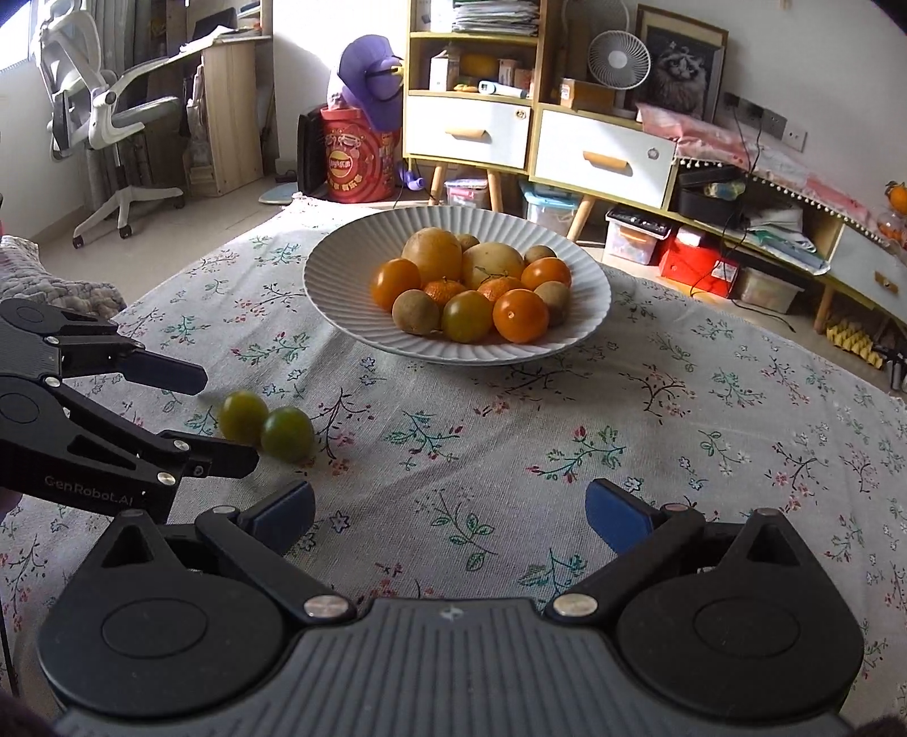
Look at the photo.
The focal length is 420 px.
**Question:** What's the distance to the pale speckled fruit seen at (417, 313) from the camera position, in inches?
**Answer:** 9.2 inches

**Question:** The pale speckled fruit seen at (417, 313) width, in inches?
**Answer:** 1.1 inches

**Question:** Give an estimate of the distance between the white ribbed plate seen at (341, 265) and the large yellow-orange fruit seen at (432, 249). Measure in inches.
**Answer:** 2.6 inches

